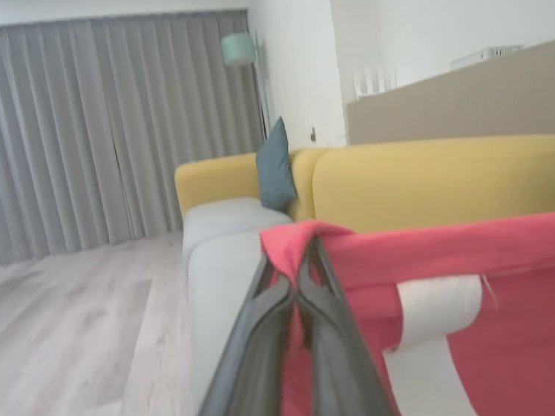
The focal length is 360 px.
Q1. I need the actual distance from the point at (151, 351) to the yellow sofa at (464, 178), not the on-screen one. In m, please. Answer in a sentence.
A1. distance from the point at (151, 351) to the yellow sofa at (464, 178) is roughly 1.33 meters

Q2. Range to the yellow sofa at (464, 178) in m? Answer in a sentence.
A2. The depth of the yellow sofa at (464, 178) is 0.76 meters.

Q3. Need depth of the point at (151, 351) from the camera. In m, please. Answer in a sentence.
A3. Relative to the camera, the point at (151, 351) sits at a depth of 1.48 meters.

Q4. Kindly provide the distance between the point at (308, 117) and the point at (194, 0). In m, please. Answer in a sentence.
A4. The real-world distance between the point at (308, 117) and the point at (194, 0) is approximately 1.97 meters.

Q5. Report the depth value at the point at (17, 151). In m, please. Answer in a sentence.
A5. Looking through the camera, the point at (17, 151) is about 3.35 meters away.

